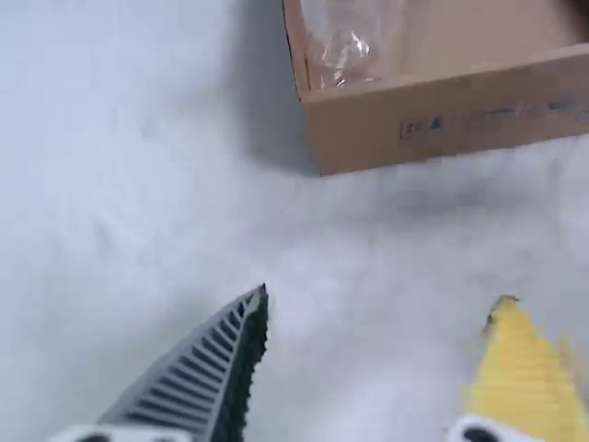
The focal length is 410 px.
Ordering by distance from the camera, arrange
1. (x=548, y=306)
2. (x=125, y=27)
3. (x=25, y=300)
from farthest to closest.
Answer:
(x=125, y=27)
(x=25, y=300)
(x=548, y=306)

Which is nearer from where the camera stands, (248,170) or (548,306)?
(548,306)

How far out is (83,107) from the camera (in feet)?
0.724

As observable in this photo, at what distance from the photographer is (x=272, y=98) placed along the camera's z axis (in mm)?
201

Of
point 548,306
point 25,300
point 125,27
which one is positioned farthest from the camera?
point 125,27

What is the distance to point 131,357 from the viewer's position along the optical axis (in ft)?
0.549

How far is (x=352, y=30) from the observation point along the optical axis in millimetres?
203

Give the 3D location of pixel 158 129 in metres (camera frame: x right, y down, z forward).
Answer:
(-0.068, -0.047, 0.207)

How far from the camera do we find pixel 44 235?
0.641 ft

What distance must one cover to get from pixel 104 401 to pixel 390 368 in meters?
0.111

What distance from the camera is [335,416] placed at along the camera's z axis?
147 millimetres

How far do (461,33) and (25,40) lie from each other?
0.247 metres

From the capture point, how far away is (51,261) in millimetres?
190

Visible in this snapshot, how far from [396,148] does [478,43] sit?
7.5cm

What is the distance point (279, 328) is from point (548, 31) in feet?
0.589

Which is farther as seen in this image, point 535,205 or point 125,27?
point 125,27

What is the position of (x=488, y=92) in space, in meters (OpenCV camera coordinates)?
(0.063, -0.043, 0.136)

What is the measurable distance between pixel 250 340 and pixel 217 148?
110mm

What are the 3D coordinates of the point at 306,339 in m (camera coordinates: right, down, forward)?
(0.004, 0.044, 0.158)

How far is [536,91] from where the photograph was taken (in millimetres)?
137

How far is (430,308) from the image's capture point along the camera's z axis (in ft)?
0.505

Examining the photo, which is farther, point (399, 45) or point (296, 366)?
point (399, 45)

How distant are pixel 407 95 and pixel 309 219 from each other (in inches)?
2.52
